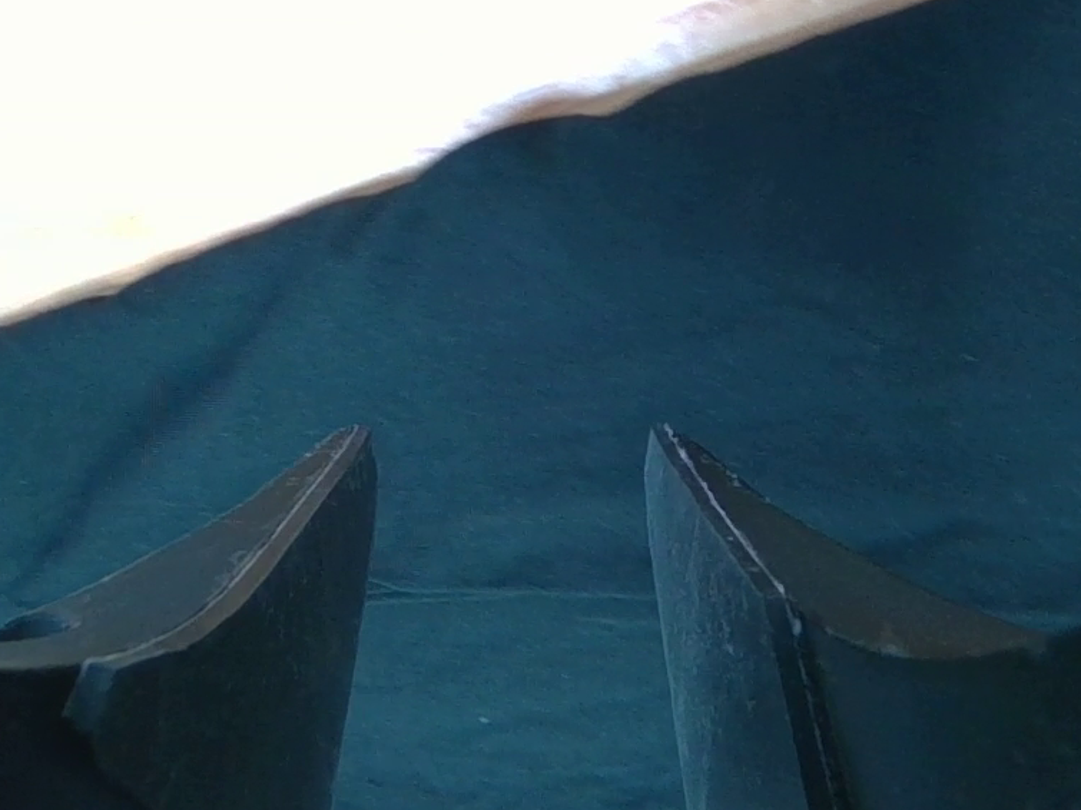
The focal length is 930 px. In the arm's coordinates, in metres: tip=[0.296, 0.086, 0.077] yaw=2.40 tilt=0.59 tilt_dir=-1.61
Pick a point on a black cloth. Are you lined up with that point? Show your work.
Black cloth: at (997, 258)
Going straight down, the gripper lands at: (625, 303)
Error right in the image: about 0.070 m
Error up in the image: about 0.020 m
Image right, in the arm's axes = (cos(yaw), sin(yaw)) = (cos(2.40), sin(2.40)) = (-0.737, 0.675)
Image up, in the arm's axes = (-sin(yaw), cos(yaw)) = (-0.675, -0.737)
Move = error right * image right + error up * image up = 0.070 * (-0.737, 0.675) + 0.020 * (-0.675, -0.737) = (-0.065, 0.033) m
Target = tip + move = (0.296, 0.086) + (-0.065, 0.033) = (0.231, 0.119) m
Length of the move = sqrt((-0.065)^2 + 0.033^2) = 0.073 m
Lined up (within 0.02 m)? 0.073 >= 0.02, so no
